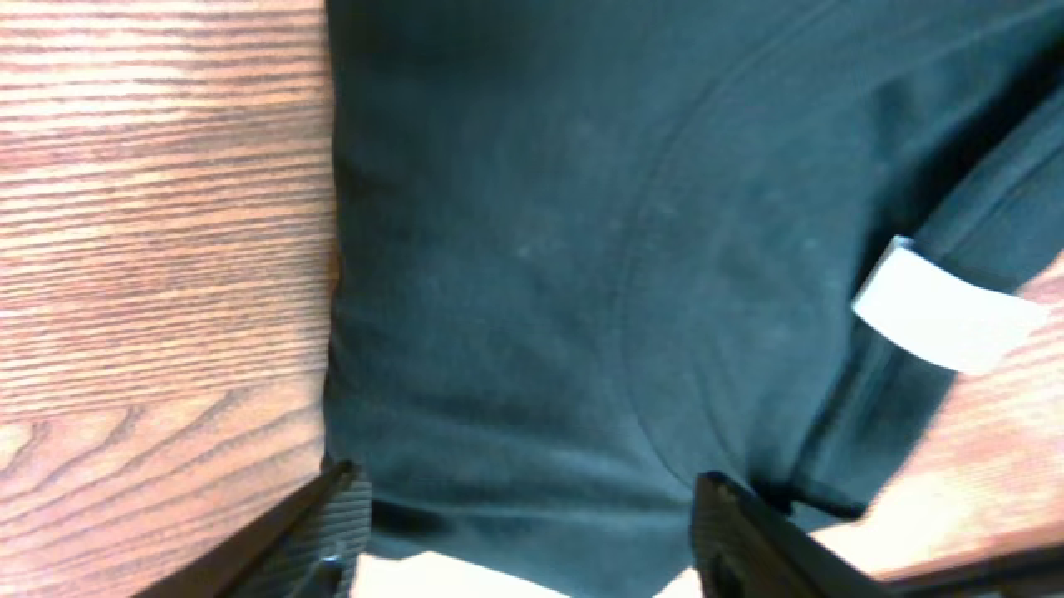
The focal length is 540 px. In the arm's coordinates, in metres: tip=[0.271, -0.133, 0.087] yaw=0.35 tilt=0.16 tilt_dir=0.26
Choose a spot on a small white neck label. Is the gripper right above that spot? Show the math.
Small white neck label: at (955, 323)
Where the gripper would land: (489, 283)
Gap right in the image: about 0.172 m
Gap up in the image: about -0.024 m
Image right, in the arm's axes = (cos(yaw), sin(yaw)) = (cos(0.35), sin(0.35)) = (0.939, 0.343)
Image up, in the arm's axes = (-sin(yaw), cos(yaw)) = (-0.343, 0.939)
Move = gap right * image right + gap up * image up = 0.172 * (0.939, 0.343) + (-0.024) * (-0.343, 0.939) = (0.170, 0.036) m
Target = tip + move = (0.271, -0.133) + (0.170, 0.036) = (0.441, -0.097) m
Length of the move = sqrt(0.170^2 + 0.036^2) = 0.174 m
Lined up (within 0.02 m)? 0.174 >= 0.02, so no
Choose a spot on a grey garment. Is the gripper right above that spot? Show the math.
Grey garment: at (637, 171)
Where the gripper would land: (489, 283)
Gap right in the image: about 0.047 m
Gap up in the image: about 0.034 m
Image right, in the arm's axes = (cos(yaw), sin(yaw)) = (cos(0.35), sin(0.35)) = (0.939, 0.343)
Image up, in the arm's axes = (-sin(yaw), cos(yaw)) = (-0.343, 0.939)
Move = gap right * image right + gap up * image up = 0.047 * (0.939, 0.343) + 0.034 * (-0.343, 0.939) = (0.032, 0.048) m
Target = tip + move = (0.271, -0.133) + (0.032, 0.048) = (0.303, -0.085) m
Length of the move = sqrt(0.032^2 + 0.048^2) = 0.058 m
Lined up (within 0.02 m)? 0.058 >= 0.02, so no
